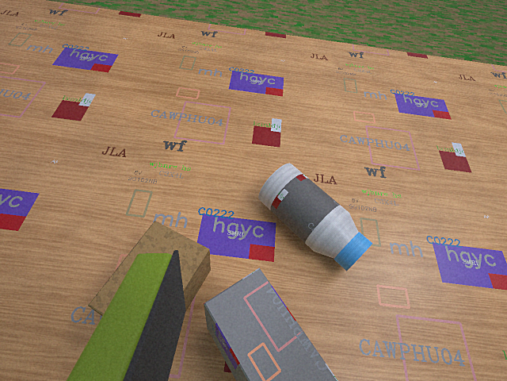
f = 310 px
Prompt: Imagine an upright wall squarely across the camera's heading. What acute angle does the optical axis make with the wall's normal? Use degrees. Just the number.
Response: 56

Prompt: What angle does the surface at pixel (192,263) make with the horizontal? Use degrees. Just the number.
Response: 1

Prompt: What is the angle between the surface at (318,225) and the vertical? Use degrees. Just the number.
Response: 51

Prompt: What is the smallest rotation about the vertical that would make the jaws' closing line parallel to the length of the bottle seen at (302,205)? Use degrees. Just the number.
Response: 47

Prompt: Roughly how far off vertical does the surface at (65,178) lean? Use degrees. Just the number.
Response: 90

